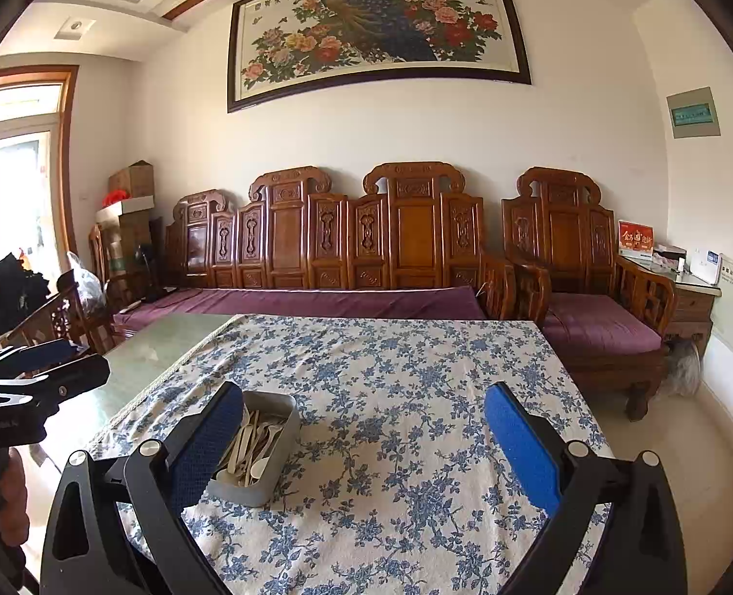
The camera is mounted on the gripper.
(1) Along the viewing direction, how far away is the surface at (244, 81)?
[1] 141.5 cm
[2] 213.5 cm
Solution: 1
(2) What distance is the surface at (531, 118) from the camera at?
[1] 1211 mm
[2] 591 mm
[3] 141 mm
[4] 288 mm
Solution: 1
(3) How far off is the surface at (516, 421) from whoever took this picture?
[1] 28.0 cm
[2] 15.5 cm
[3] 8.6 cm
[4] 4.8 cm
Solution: 3
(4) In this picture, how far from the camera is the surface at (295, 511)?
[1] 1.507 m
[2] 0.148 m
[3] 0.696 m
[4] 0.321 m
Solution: 4
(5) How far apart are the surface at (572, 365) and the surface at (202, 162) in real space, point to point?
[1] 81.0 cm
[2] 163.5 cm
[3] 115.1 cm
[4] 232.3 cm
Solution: 4
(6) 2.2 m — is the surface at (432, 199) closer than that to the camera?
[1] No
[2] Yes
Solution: 2
